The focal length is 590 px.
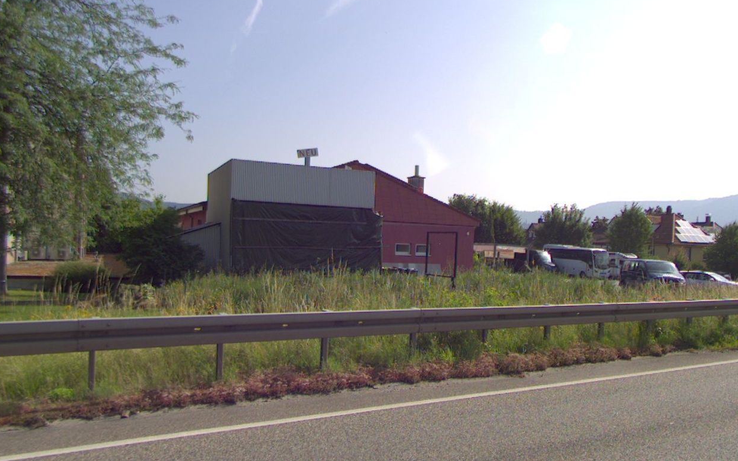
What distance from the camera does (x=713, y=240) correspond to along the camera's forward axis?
7007 cm

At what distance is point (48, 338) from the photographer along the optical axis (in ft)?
17.3

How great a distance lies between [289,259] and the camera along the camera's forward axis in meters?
23.3

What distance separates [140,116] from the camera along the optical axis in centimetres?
1955

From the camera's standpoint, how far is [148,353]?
7039 mm

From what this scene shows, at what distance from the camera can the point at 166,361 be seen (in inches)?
263

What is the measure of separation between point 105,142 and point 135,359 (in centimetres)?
1689

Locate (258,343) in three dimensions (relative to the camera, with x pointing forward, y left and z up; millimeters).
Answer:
(7362, 1405, -1374)

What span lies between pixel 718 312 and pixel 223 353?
1032 centimetres

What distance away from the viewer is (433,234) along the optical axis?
3329 centimetres

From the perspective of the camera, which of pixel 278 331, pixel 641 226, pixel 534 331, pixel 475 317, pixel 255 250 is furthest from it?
pixel 641 226

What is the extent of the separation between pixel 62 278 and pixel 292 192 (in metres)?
11.5

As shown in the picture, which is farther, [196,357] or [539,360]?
[539,360]

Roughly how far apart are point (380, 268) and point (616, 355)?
54.2 ft

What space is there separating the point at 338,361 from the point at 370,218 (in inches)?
694

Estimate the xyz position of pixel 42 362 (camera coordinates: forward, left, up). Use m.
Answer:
(6.01, 3.43, -1.33)

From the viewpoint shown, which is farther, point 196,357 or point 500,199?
point 500,199

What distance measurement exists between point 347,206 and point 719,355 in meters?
16.5

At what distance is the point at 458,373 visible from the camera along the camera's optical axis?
7.57 m

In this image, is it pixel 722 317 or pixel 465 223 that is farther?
pixel 465 223

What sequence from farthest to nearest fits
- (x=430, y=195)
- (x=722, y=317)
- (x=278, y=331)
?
(x=430, y=195), (x=722, y=317), (x=278, y=331)

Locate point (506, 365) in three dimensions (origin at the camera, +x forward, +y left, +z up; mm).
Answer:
(8010, -1879, -1774)

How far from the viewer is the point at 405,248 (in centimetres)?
3268
